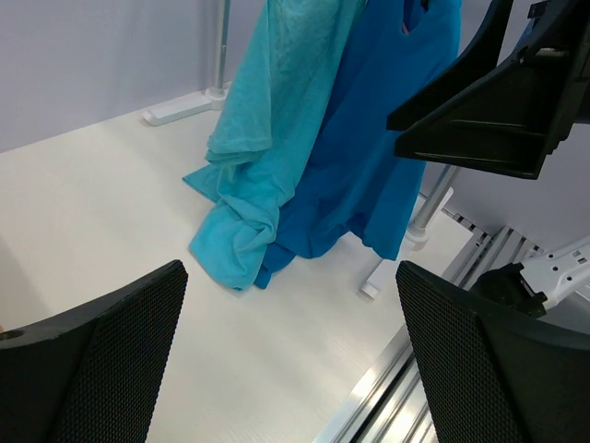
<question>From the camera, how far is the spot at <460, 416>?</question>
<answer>It's about 94 millimeters away.</answer>
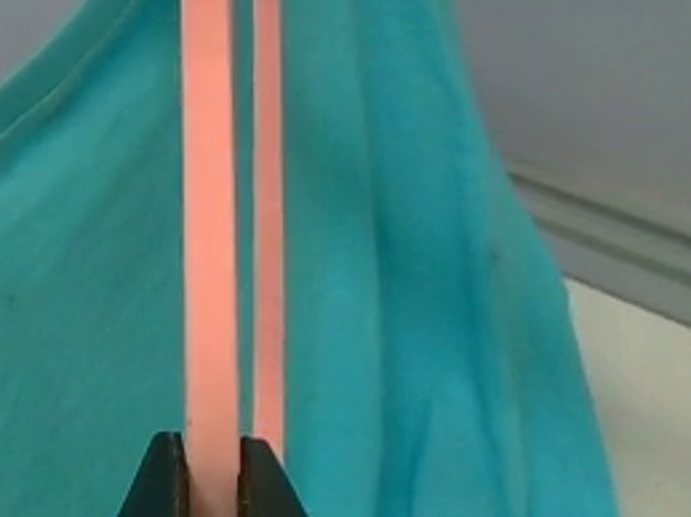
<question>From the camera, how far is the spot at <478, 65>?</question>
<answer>It's about 642 millimeters away.</answer>
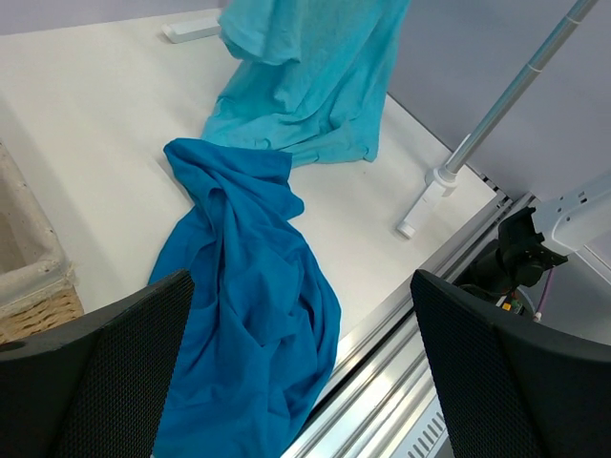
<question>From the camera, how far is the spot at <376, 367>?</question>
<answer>It's about 484 millimeters away.</answer>
